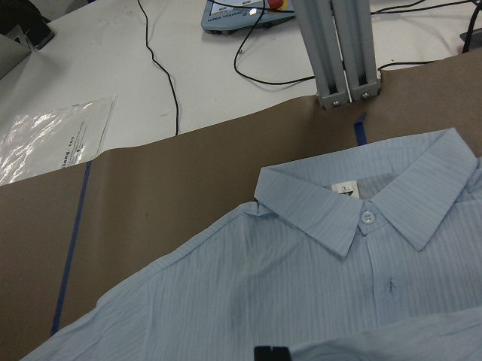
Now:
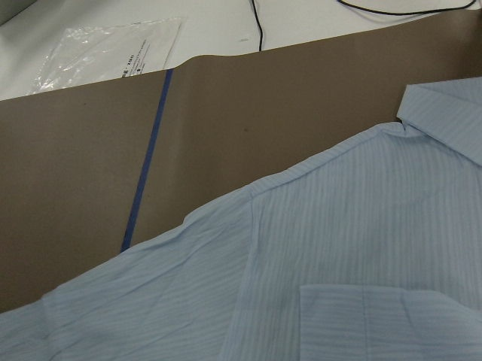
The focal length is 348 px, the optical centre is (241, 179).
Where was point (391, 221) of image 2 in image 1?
[248, 290]
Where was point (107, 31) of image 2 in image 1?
[51, 115]
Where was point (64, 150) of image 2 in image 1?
[6, 244]
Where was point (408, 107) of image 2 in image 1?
[261, 189]
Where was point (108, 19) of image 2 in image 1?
[51, 103]
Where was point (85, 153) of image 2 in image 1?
[22, 247]
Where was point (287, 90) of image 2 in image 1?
[178, 176]
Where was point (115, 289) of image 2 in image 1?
out of view
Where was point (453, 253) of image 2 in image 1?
[290, 313]
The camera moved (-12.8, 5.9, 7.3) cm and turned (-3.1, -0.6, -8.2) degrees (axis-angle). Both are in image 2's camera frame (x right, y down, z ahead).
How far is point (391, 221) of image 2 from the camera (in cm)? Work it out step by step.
Match in image 1: (248, 290)
Lens distortion: small
Corrected for the turn = (248, 290) rotated by (3.1, 0.6, 8.2) degrees = (237, 270)
Parallax in x = 237 - 391 = -154 px
Pixels from centre = 237 - 241 = -4 px
Depth = (focal length * move right - pixels from centre * move ahead) / parallax = (348 * (-12.8) - (-4) * 7.3) / (-154) = (-4454.4 - (-29.2)) / (-154) = -4425.2 / (-154) = 28.7 cm
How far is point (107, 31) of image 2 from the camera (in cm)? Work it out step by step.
Match in image 1: (51, 115)
Lens distortion: small
Corrected for the turn = (51, 115) rotated by (3.1, 0.6, 8.2) degrees = (66, 69)
Parallax in x = 66 - 107 = -41 px
Pixels from centre = 66 - 241 = -175 px
Depth = (focal length * move right - pixels from centre * move ahead) / parallax = (348 * (-12.8) - (-175) * 7.3) / (-41) = (-4454.4 - (-1277.5)) / (-41) = -3176.9 / (-41) = 77.5 cm
